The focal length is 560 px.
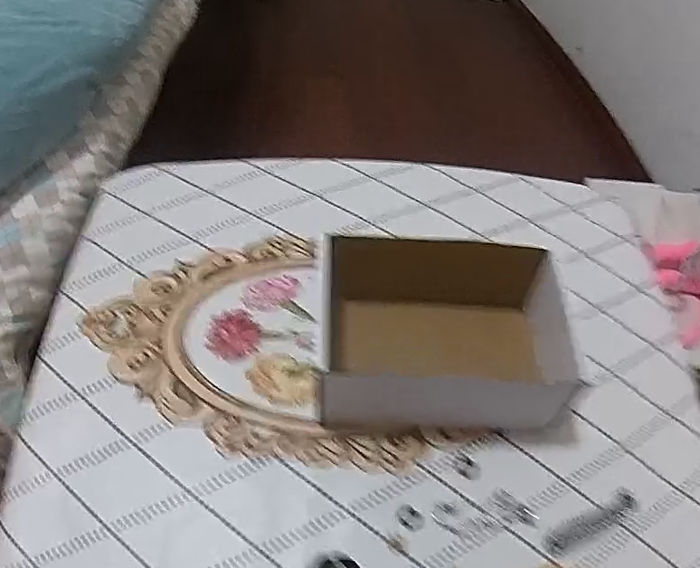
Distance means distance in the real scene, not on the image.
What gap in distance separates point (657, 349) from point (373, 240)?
0.279m

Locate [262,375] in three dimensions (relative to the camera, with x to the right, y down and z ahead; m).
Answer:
(-0.066, 0.069, 0.411)

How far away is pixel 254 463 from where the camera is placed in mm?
364

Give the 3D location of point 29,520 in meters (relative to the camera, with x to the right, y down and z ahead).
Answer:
(-0.229, 0.159, 0.321)

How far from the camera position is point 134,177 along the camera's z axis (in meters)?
0.564

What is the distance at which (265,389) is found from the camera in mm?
403

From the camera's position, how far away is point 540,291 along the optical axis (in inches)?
16.95

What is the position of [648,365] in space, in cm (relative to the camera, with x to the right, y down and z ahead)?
(26.7, 5.6, 44.1)

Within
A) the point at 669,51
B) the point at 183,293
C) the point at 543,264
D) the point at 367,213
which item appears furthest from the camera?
the point at 669,51

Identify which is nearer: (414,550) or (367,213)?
(414,550)

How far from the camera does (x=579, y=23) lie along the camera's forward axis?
5.197 feet

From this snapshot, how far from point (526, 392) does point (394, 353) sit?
115 mm

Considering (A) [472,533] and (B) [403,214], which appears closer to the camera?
(A) [472,533]

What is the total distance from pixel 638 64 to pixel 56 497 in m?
1.568

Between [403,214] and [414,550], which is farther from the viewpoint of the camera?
[403,214]

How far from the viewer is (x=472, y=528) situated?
342mm

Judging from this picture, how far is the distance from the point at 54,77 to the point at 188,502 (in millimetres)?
483

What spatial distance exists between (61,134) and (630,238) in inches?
25.06

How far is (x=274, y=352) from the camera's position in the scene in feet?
1.394

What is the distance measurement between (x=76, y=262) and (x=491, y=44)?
1.809 m

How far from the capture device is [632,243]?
21.37 inches

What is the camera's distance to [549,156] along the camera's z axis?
4.665ft

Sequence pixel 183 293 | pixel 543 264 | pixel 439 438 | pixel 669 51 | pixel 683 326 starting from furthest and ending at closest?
1. pixel 669 51
2. pixel 683 326
3. pixel 183 293
4. pixel 543 264
5. pixel 439 438
